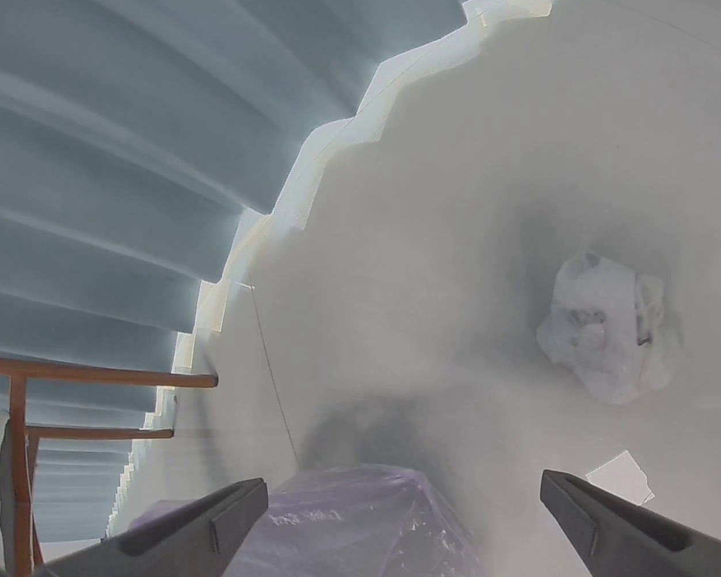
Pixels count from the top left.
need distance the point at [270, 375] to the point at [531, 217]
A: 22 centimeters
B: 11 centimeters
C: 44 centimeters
C: 44 centimeters
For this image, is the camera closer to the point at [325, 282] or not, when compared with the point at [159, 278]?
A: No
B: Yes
B: Yes
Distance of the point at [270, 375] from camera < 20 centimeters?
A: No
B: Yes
A: No
